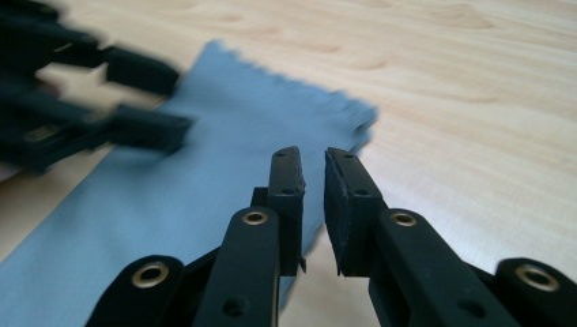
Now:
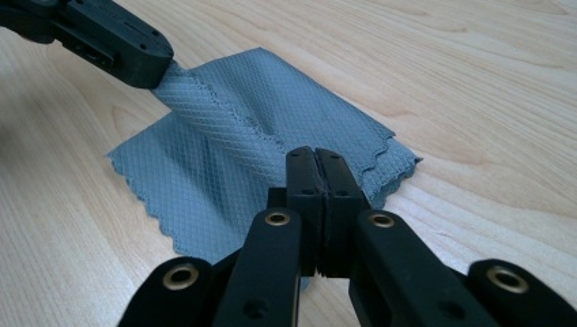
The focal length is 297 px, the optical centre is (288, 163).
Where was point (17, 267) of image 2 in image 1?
out of view
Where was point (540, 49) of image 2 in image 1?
[470, 78]
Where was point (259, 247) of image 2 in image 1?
on the gripper
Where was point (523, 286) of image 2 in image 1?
on the gripper
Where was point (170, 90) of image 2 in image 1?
moved
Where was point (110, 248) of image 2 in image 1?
out of view
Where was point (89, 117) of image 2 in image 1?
out of view
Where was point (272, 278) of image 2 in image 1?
on the gripper
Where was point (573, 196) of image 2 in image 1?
hidden
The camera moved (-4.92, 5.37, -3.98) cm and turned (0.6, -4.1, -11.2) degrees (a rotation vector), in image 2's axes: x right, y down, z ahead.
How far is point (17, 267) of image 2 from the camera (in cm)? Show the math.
Match in image 1: out of view, so can't triangulate
Estimated depth ≈ 15.0 cm
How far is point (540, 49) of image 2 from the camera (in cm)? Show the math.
Match in image 1: (470, 78)
Lens distortion: small
Corrected for the turn = (470, 78) rotated by (-0.6, 4.1, 11.2) degrees = (514, 118)
Disparity in y = 118 − 49 = 69 px
Pixels from centre = 118 − 163 = -45 px
Depth = (focal length × move down − pixels from centre × move ahead) ÷ disparity = (297 × 5.37 − (-45) × (-3.98)) ÷ 69 = (1594.89 − 179.1) ÷ 69 = 1415.79 ÷ 69 = 20.5 cm
